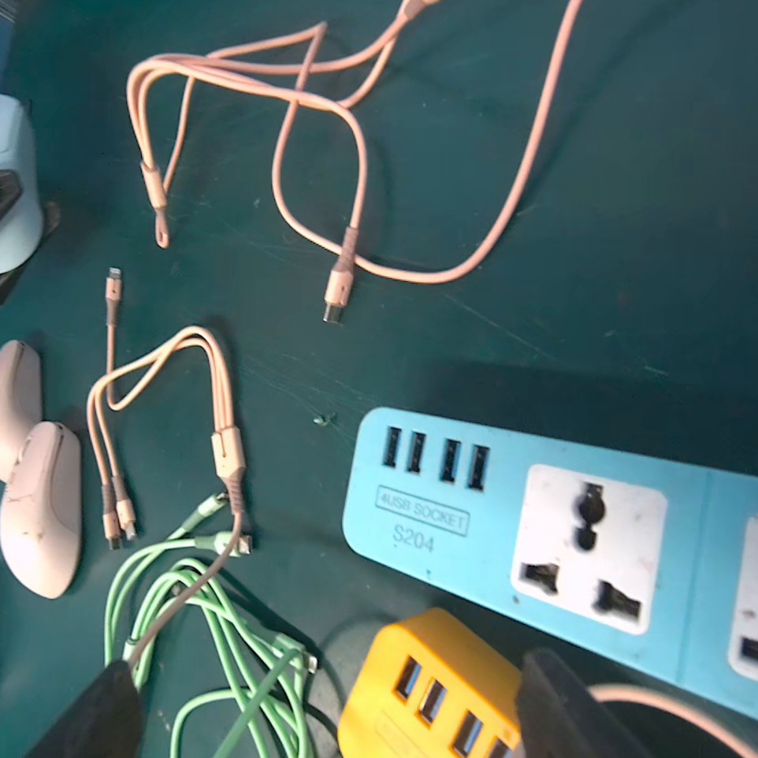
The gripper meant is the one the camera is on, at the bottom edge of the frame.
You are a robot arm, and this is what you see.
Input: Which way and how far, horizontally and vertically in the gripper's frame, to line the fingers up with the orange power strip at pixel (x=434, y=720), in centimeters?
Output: Move 3.5 cm right and 6.6 cm down.
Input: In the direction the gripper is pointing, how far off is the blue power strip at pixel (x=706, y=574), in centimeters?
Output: 3.3 cm more.
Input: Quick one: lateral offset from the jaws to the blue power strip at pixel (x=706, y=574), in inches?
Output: Approximately 3.6 in right.
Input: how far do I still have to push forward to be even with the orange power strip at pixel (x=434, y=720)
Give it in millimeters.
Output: Roughly 40 mm.
